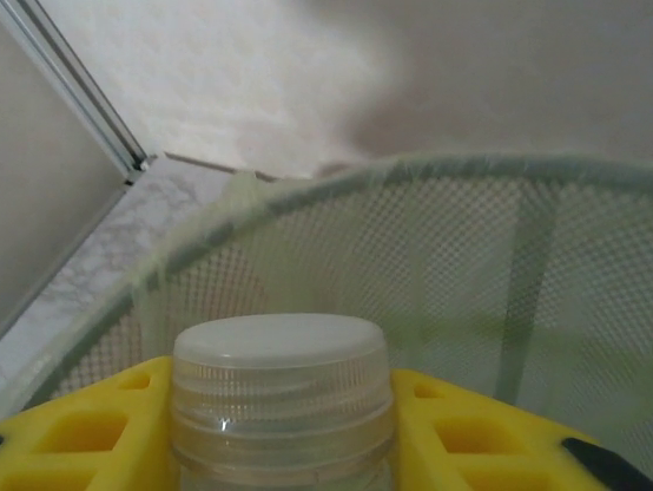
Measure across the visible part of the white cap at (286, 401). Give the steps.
True size ≈ 3.7 cm
Opposite edges: (171, 401), (393, 401)
Apparent size = 393 − 171 = 222 px
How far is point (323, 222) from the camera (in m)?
0.172
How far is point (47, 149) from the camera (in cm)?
63.8
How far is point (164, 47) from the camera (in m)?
0.491
